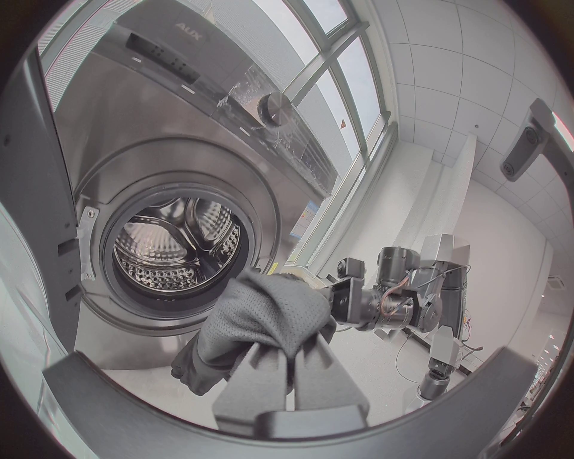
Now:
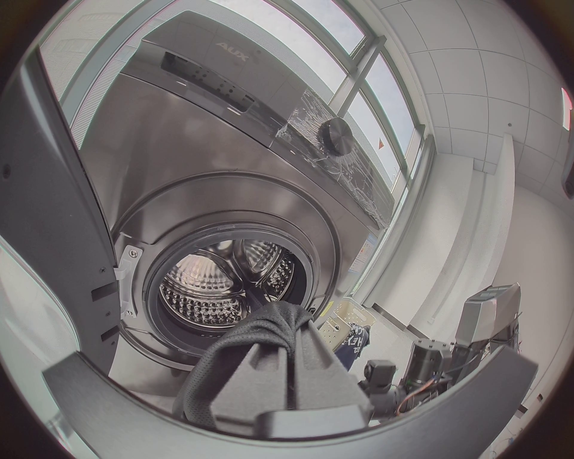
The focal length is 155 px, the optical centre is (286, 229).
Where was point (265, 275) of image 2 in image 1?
[218, 244]
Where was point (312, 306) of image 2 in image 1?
[257, 266]
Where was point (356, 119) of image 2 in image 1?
[325, 96]
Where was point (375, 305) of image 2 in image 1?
[329, 276]
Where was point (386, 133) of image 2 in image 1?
[350, 113]
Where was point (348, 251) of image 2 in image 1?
[287, 214]
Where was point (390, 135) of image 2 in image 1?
[353, 116]
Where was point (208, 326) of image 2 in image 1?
[163, 291]
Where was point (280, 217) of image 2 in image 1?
[221, 179]
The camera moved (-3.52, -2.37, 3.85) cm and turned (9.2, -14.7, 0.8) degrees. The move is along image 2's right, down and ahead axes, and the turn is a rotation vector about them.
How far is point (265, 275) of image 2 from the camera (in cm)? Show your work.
In image 1: (218, 244)
Lens distortion: small
With the camera's turn undone = (218, 244) rotated by (-9.2, 14.7, -0.8) degrees = (261, 268)
Shift in y = 268 − 275 = -7 px, too small to triangulate
Estimated depth ≈ 64.0 cm
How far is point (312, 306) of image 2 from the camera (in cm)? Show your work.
In image 1: (257, 266)
Lens distortion: too large to triangulate
Estimated depth ≈ 36.3 cm
